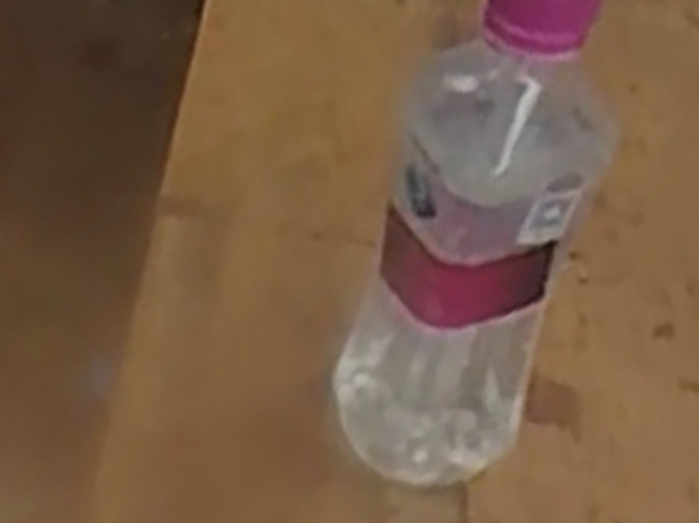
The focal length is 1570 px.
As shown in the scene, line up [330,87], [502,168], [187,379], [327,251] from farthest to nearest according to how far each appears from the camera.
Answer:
[330,87]
[327,251]
[187,379]
[502,168]

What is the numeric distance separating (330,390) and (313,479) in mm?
37

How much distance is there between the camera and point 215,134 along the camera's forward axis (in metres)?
0.671

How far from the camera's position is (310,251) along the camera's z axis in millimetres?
635

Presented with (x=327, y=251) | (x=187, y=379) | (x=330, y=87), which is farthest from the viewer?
(x=330, y=87)

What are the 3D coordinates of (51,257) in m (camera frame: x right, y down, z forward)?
(-0.339, -0.005, 1.764)

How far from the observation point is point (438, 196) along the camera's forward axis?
1.539ft

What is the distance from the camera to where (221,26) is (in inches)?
28.40

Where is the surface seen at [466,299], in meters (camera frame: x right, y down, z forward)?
(0.036, 0.012, 0.490)

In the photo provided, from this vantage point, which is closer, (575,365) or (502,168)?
(502,168)

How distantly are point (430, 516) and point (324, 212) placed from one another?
15.5 centimetres

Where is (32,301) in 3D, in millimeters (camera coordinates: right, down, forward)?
(-354, 45, 1729)

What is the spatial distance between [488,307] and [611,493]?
110 mm

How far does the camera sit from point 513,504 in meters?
0.557

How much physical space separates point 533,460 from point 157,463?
13.4 centimetres

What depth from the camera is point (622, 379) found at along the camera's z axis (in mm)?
613

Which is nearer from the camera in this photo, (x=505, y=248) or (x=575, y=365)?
(x=505, y=248)

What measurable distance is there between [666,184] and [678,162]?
0.016m

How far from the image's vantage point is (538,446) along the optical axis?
22.71 inches

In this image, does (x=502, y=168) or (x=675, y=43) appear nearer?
(x=502, y=168)

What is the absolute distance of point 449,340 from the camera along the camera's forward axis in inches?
20.83

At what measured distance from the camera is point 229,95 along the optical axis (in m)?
0.695

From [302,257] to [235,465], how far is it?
0.363 feet
